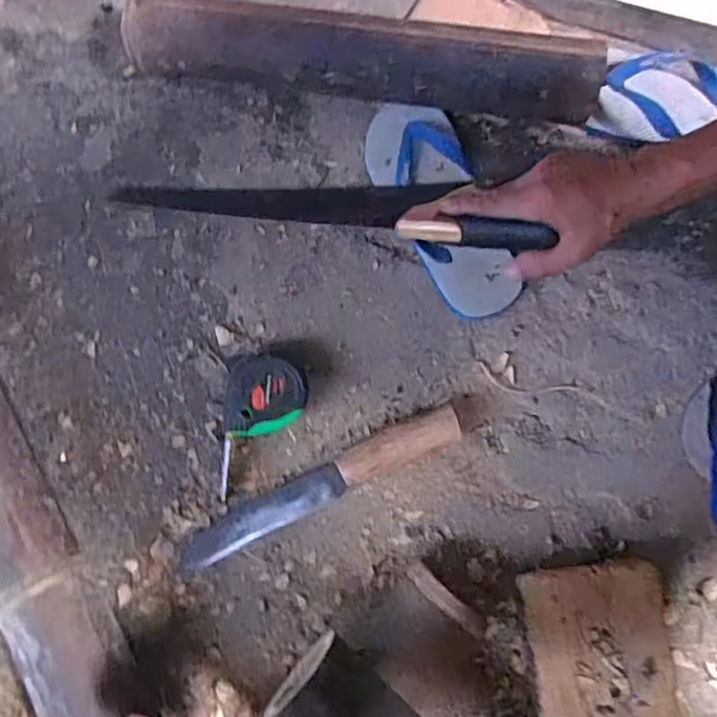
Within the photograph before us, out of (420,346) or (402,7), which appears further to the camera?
(402,7)

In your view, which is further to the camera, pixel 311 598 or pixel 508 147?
pixel 508 147

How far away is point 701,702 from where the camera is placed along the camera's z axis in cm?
55.4

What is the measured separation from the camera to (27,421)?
603mm

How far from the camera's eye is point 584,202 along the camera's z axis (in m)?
0.51

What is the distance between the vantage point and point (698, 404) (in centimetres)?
61.2

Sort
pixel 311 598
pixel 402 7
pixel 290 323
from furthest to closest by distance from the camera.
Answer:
pixel 402 7 → pixel 290 323 → pixel 311 598

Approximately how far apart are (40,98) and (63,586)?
1.756 ft

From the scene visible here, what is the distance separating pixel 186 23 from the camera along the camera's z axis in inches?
24.07

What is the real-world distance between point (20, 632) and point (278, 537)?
223 mm

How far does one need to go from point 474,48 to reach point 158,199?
36.1 centimetres

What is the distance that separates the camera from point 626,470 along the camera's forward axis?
603 millimetres

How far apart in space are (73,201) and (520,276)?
480 millimetres

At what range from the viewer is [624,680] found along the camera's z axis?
0.52 metres

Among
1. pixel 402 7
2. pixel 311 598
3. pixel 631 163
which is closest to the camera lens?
pixel 631 163

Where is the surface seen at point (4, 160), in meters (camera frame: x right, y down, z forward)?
(-0.395, -0.222, 0.671)

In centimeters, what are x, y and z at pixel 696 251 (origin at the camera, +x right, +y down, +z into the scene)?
(34.5, -11.2, 64.7)

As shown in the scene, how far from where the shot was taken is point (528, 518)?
1.958 ft

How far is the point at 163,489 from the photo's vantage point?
0.60 m

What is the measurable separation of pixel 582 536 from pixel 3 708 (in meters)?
0.55

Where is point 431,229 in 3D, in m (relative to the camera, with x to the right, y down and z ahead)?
(0.064, -0.117, 0.554)

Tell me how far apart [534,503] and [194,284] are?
16.00 inches

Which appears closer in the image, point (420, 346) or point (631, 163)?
point (631, 163)
